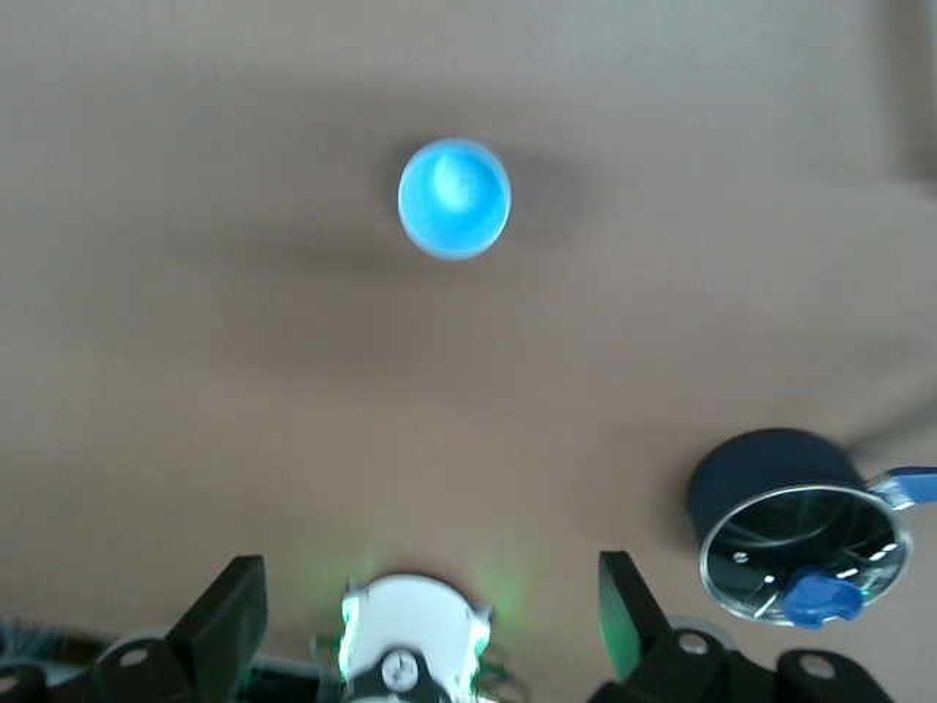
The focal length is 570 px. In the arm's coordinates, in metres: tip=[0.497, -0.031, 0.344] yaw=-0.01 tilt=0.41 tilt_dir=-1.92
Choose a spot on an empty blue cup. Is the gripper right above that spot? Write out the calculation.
Empty blue cup: at (456, 198)
Spot straight below the gripper: (513, 223)
Offset right in the image ≈ -0.044 m
Offset up in the image ≈ 0.025 m
Image right, in the arm's axes = (cos(yaw), sin(yaw)) = (cos(-0.01), sin(-0.01)) = (1.000, -0.010)
Image up, in the arm's axes = (-sin(yaw), cos(yaw)) = (0.010, 1.000)
Move = offset right * image right + offset up * image up = -0.044 * (1.000, -0.010) + 0.025 * (0.010, 1.000) = (-0.044, 0.025) m
Target = tip + move = (0.497, -0.031) + (-0.044, 0.025) = (0.453, -0.006) m
Distance to move = sqrt((-0.044)^2 + 0.025^2) = 0.051 m
Lined up (within 0.02 m)? 0.051 >= 0.02, so no
